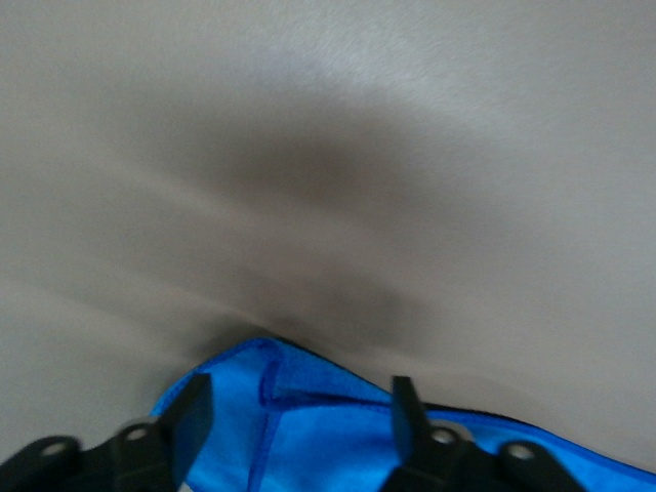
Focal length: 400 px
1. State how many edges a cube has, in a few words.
Twelve edges
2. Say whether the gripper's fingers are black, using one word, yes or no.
Yes
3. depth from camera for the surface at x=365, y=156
It's 0.172 m away.
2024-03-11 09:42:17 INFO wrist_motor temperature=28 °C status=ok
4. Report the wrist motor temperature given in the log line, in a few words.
28 °C
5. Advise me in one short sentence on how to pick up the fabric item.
Pinch a raised fold or an edge of the fabric gently between the fingers and lift slowly.
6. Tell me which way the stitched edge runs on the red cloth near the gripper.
The cloth near the gripper is blue, not red.
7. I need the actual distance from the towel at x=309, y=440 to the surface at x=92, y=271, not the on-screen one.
I'd say 0.138 m.
